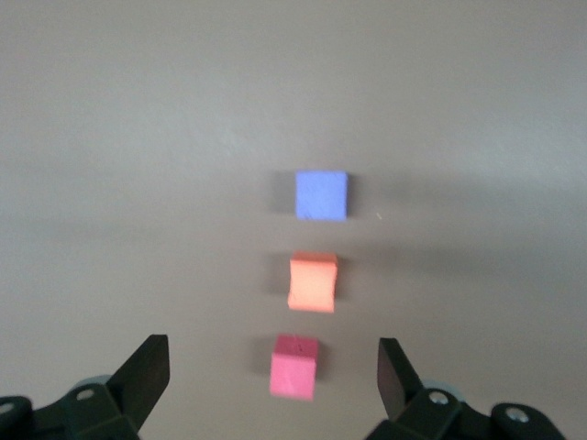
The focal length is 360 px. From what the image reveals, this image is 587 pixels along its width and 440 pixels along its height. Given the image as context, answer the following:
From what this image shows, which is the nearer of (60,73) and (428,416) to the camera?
(428,416)

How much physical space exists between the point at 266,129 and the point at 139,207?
0.219m

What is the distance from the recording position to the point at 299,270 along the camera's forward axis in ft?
1.491

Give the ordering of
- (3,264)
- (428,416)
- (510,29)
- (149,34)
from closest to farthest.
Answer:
(428,416) → (510,29) → (149,34) → (3,264)

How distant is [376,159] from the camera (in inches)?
18.89

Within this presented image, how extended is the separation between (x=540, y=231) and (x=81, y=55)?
677 millimetres

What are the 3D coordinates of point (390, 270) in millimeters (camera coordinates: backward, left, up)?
(-504, -133, -67)

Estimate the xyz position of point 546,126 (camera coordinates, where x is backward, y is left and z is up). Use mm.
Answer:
(-453, -322, 125)

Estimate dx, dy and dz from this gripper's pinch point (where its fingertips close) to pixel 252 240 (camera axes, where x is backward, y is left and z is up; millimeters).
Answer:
(-350, 53, 38)

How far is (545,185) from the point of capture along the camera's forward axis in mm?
465

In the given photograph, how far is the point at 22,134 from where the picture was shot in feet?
1.703

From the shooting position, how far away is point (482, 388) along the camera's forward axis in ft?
1.706

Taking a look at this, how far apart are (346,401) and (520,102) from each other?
48.6cm

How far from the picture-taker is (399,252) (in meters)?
0.498

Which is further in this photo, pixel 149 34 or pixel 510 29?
pixel 149 34

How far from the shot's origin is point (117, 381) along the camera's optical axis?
115 millimetres

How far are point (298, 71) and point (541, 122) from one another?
32.1cm

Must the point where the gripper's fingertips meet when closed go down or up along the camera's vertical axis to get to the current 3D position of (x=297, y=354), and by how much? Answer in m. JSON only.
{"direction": "down", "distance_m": 0.117}

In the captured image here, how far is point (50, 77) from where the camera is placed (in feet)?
1.644

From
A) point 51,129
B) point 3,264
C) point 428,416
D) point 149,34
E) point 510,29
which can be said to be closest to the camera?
point 428,416

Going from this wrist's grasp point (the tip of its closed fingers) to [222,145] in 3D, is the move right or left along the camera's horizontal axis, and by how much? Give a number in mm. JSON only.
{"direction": "left", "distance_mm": 93}

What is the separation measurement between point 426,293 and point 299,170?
25.1 cm

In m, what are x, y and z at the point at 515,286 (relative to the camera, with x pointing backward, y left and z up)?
(-0.491, -0.305, -0.087)

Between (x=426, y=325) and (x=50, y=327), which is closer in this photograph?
(x=426, y=325)

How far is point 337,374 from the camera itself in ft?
1.764

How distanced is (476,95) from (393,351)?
1.417 feet

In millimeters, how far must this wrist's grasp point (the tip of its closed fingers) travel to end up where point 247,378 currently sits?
432
